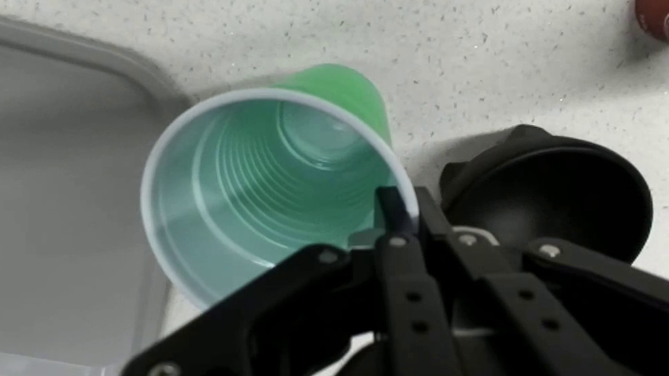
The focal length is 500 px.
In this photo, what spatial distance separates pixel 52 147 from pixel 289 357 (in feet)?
0.873

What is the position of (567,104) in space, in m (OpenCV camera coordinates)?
(0.145, -0.052, 0.316)

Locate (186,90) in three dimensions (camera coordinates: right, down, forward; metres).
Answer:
(-0.090, -0.059, 0.295)

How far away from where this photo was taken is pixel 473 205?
34.2cm

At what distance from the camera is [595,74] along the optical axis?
307 millimetres

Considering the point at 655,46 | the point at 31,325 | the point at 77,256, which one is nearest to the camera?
the point at 655,46

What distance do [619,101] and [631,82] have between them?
13mm

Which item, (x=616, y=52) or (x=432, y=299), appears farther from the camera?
(x=616, y=52)

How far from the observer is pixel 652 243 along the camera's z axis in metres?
0.381

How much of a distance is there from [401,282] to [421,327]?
0.52 inches

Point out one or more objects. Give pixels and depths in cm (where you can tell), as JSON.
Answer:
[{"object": "grey tray", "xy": [8, 200], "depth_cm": 32.5}, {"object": "black bowl", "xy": [554, 200], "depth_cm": 33.8}, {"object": "cup", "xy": [343, 88]}]

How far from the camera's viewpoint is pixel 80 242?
0.347 metres

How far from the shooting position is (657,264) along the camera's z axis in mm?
392

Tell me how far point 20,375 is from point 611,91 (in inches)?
19.08

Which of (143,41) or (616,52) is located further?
(616,52)

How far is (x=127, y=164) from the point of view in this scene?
317mm

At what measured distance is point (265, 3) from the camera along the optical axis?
0.892 feet

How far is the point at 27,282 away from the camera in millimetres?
363
